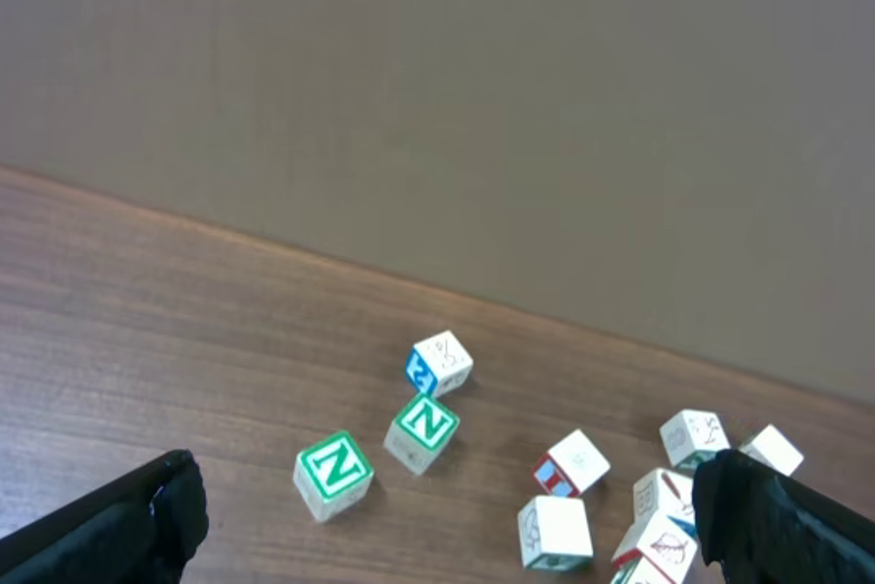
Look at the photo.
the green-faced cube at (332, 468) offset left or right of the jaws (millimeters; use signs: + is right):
-63
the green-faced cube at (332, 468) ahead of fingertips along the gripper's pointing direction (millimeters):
131
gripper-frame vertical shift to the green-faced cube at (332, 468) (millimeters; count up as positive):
-126
